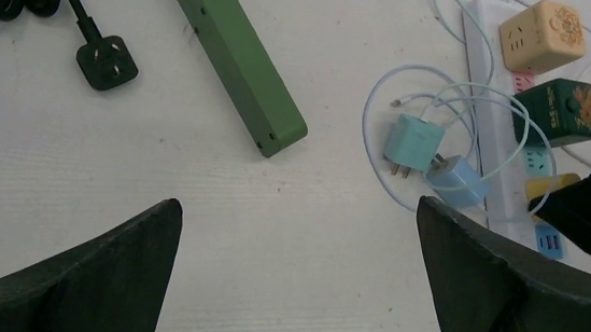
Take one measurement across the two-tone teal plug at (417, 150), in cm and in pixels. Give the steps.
Physical size ≈ 4.5 cm
Edge pixels: (389, 138), (433, 157)
Apparent size = √((433 - 389)² + (157 - 138)²) = 48 px
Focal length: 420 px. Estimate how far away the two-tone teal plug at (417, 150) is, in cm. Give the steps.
Distance from the camera = focal length × physical size / apparent size = 420 × 4.5 / 48 = 39.4 cm
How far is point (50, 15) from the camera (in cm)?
30.0
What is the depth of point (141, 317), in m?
0.111
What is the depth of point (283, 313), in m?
0.330
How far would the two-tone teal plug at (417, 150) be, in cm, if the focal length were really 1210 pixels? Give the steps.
Distance from the camera = focal length × physical size / apparent size = 1210 × 4.5 / 48 = 113.4 cm
